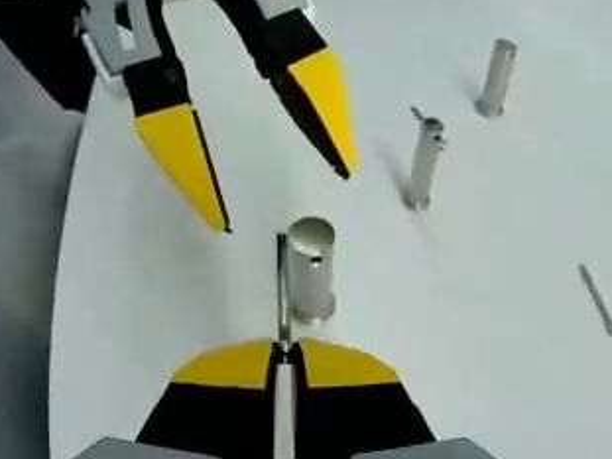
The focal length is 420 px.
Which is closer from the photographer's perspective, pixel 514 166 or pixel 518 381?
pixel 518 381

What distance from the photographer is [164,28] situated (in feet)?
0.48

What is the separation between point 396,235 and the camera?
0.815ft

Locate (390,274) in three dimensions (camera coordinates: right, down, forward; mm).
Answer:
(48, 26, 232)

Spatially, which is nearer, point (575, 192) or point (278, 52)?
point (278, 52)

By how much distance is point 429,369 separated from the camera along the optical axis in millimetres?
196

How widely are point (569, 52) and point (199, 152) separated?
47.8 centimetres

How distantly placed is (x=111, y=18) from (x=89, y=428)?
19.1 cm

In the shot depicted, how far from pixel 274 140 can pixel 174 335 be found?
0.16m

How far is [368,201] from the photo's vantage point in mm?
265

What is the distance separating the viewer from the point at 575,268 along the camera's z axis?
0.23 meters

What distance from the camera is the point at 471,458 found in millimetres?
58

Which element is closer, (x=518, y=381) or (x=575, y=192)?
(x=518, y=381)

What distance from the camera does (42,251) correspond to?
0.25 metres

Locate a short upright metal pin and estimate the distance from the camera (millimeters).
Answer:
(311,268), 173 millimeters

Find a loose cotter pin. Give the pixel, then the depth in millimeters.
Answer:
(597, 298), 210 millimeters

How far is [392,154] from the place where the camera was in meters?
0.29

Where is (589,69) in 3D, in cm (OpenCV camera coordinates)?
(33.3, -16.3, 37.5)
